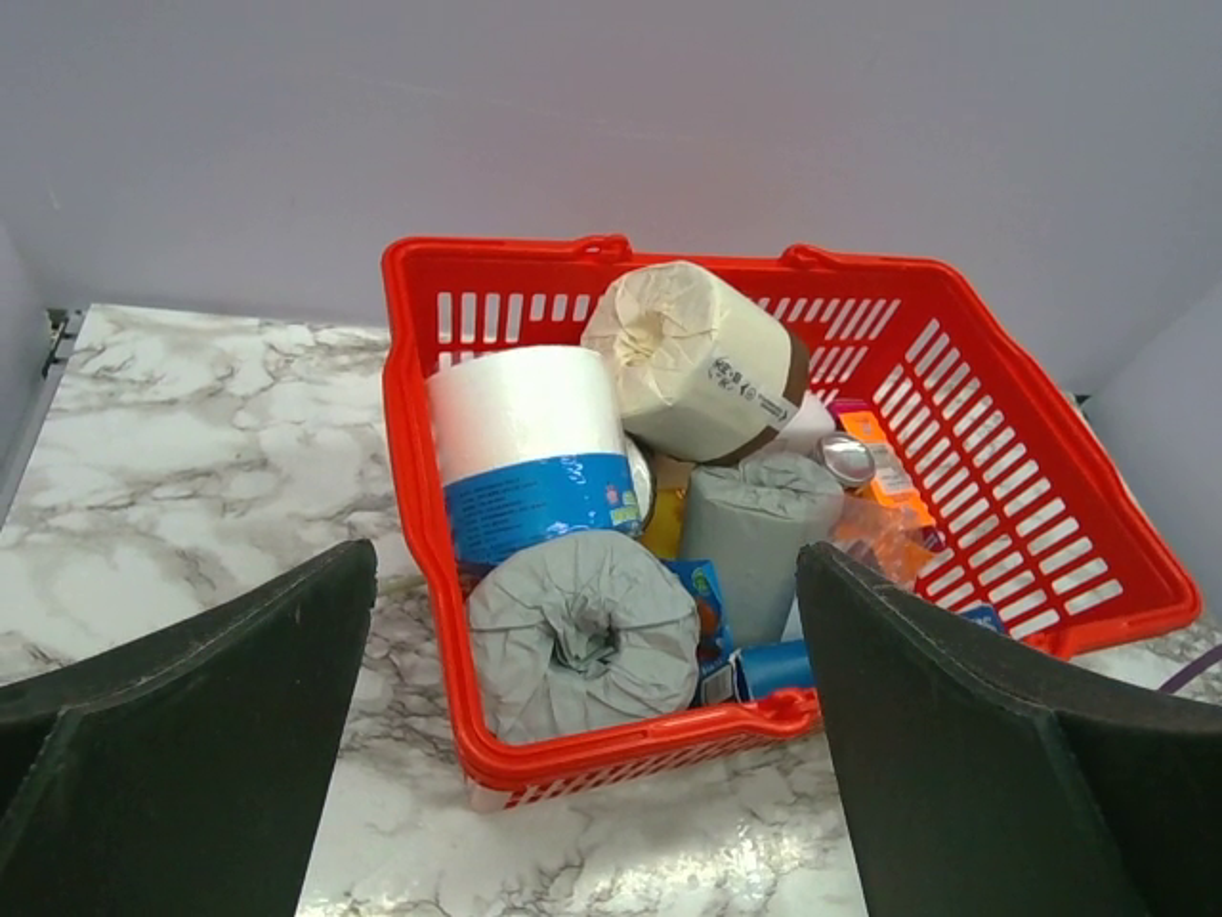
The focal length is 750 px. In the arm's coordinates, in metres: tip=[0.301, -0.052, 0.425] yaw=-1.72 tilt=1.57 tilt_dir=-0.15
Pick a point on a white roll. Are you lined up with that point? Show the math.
White roll: pixel (697, 358)
Spot straight below the gripper: (434, 913)
Offset right in the image ~ 0.096 m
Offset up in the image ~ 0.249 m
Image right, in the arm's axes = (cos(yaw), sin(yaw)) = (cos(-1.72), sin(-1.72)) = (-0.149, -0.989)
Image up, in the arm's axes = (-sin(yaw), cos(yaw)) = (0.989, -0.149)
Move = offset right * image right + offset up * image up = 0.096 * (-0.149, -0.989) + 0.249 * (0.989, -0.149) = (0.232, -0.132) m
Target = tip + move = (0.301, -0.052) + (0.232, -0.132) = (0.533, -0.184) m
Length of the move = sqrt(0.232**2 + (-0.132)**2) = 0.267 m
Lined up (within 0.02 m)? 0.267 >= 0.02, so no
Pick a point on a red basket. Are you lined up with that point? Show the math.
Red basket: pixel (468, 310)
Spot straight below the gripper: (434, 913)
Offset right in the image ~ -0.039 m (as if seen from straight overhead; perspective puts the point's pixel right of the landing spot)
Offset up in the image ~ 0.315 m
Image right, in the arm's axes = (cos(yaw), sin(yaw)) = (cos(-1.72), sin(-1.72)) = (-0.149, -0.989)
Image up, in the arm's axes = (-sin(yaw), cos(yaw)) = (0.989, -0.149)
Move = offset right * image right + offset up * image up = -0.039 * (-0.149, -0.989) + 0.315 * (0.989, -0.149) = (0.317, -0.008) m
Target = tip + move = (0.301, -0.052) + (0.317, -0.008) = (0.618, -0.060) m
Length of the move = sqrt(0.317**2 + (-0.008)**2) = 0.317 m
Lined up (within 0.02 m)? 0.317 >= 0.02, so no
